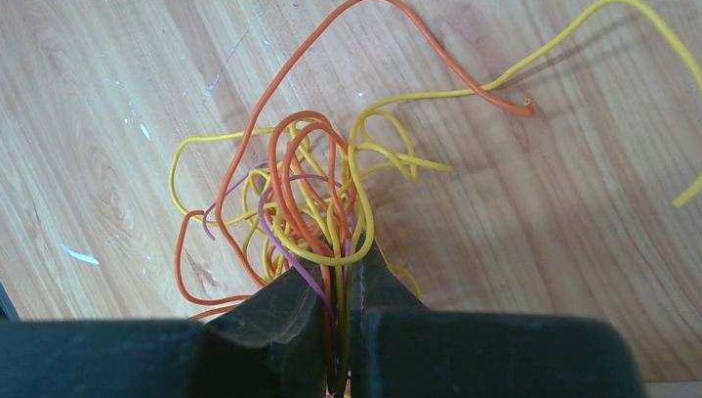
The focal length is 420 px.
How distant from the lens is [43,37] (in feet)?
0.714

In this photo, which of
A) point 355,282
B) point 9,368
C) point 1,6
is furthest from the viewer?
point 1,6

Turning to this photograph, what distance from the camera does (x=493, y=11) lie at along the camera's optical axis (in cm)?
12.4

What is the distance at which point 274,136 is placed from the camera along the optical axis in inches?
5.28

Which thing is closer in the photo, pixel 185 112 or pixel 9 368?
pixel 9 368

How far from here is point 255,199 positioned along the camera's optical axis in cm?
17.9

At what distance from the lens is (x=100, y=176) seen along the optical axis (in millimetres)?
226

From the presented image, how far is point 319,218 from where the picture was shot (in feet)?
0.422

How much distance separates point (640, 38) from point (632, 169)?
3.6 centimetres

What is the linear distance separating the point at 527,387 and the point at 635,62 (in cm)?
11.6

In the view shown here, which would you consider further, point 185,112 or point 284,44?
point 185,112

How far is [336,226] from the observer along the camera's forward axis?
0.126 m

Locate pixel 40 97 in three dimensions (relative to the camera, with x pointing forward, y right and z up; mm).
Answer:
(231, -172, 56)

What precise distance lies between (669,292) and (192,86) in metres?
0.190

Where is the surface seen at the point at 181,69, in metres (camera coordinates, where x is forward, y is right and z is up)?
(0.182, -0.074, 0.056)

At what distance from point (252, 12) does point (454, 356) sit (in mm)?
160

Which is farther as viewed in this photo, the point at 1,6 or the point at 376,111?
the point at 1,6

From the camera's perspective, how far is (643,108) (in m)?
0.114

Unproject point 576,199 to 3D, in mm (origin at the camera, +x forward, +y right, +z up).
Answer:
(127, 69, 0)

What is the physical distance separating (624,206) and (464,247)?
50 mm

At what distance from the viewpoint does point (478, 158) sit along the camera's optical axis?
0.137 m

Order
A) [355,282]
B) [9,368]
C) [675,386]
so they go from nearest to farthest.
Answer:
1. [9,368]
2. [355,282]
3. [675,386]

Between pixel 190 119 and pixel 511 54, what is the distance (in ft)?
0.445
